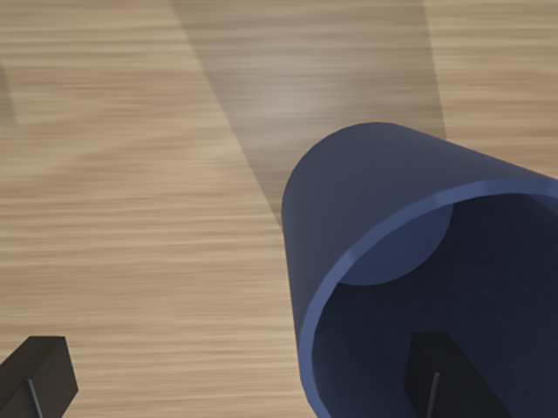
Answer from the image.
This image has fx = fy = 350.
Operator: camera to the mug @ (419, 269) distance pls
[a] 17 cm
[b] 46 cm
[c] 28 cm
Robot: a
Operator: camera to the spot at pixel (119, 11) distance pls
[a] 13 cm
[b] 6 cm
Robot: a
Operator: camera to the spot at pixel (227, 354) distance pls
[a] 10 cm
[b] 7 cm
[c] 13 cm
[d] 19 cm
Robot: d
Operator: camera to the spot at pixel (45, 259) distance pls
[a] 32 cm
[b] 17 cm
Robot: b
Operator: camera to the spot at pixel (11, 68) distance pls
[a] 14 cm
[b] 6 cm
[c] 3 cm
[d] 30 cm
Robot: a
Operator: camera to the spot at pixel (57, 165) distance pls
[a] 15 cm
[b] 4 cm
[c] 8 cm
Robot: a
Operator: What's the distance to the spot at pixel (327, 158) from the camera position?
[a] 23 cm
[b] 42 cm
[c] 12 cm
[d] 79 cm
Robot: c
